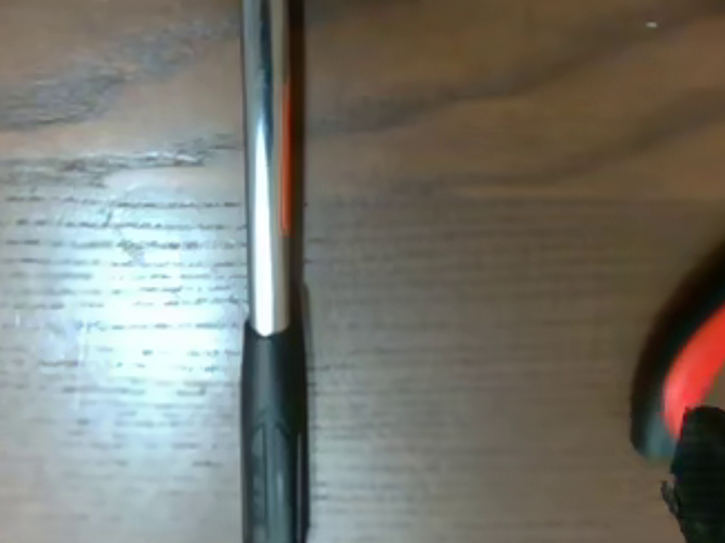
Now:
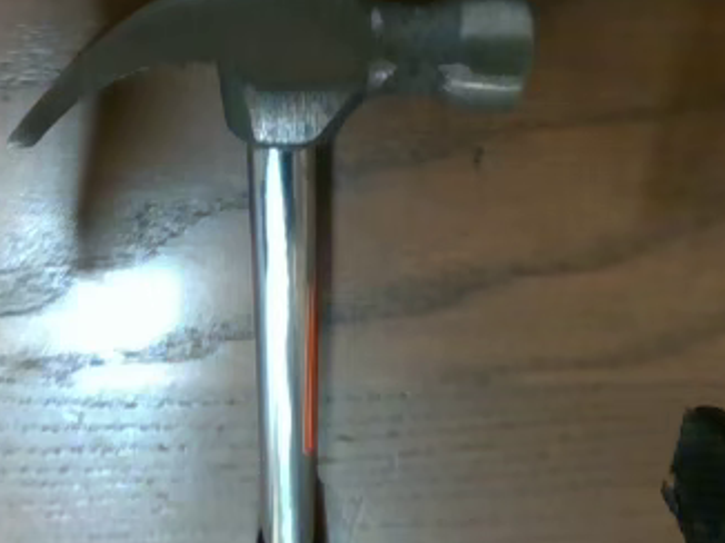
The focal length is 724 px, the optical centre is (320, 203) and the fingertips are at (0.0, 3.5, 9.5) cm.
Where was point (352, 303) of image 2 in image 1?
[321, 119]
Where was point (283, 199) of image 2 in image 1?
[262, 10]
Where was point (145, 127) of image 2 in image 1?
out of view
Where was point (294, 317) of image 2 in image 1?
[271, 123]
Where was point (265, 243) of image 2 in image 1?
[251, 54]
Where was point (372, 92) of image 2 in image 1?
out of view
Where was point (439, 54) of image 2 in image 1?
out of view
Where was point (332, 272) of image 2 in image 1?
[305, 89]
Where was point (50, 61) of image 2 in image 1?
out of view
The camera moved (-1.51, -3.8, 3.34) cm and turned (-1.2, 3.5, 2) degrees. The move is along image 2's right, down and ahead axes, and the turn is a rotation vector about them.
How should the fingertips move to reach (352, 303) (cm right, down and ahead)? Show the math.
Same point in image 1: (321, 119)
Lens distortion: small
Without the rotation = (321, 119) rotated by (1.2, -3.5, -2) degrees = (273, 104)
Shift in y = 104 - 303 = -199 px
Pixels from centre = 104 - 203 = -99 px
Depth = (focal length * move down - pixels from centre * move ahead) / shift = (724 * (-3.8) - (-99) * 3.34) / (-199) = (-2751.2 - (-330.66)) / (-199) = -2420.54 / (-199) = 12.2 cm
Right of the camera = (x - centre x) * depth / focal length = (352 - 320) * 12.2 / 724 = 0.5 cm
Down from the camera = (y - centre y) * depth / focal length = (303 - 203) * 12.2 / 724 = 1.7 cm
Offset = (right, down, depth) - fingertips = (0.5, 1.7, 12.2) - (0.0, 3.5, 9.5) = (0.5, -1.8, 2.7) cm
Between the fingers? no
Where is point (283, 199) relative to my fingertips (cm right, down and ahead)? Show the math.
Same point in image 1: (262, 10)
Lens distortion: small
Without the rotation = (262, 10) rotated by (1.2, -3.5, -2) degrees = (210, -5)
Shift in y = -5 - 199 = -204 px
Pixels from centre = -5 - 203 = -208 px
Depth = (focal length * move down - pixels from centre * move ahead) / shift = (724 * (-3.8) - (-208) * 3.34) / (-204) = (-2751.2 - (-694.72)) / (-204) = -2056.48 / (-204) = 10.1 cm
Right of the camera = (x - centre x) * depth / focal length = (283 - 320) * 10.1 / 724 = -0.5 cm
Down from the camera = (y - centre y) * depth / focal length = (199 - 203) * 10.1 / 724 = -0.1 cm
Offset = (right, down, depth) - fingertips = (-0.5, -0.1, 10.1) - (0.0, 3.5, 9.5) = (-0.5, -3.6, 0.6) cm
Between the fingers? no
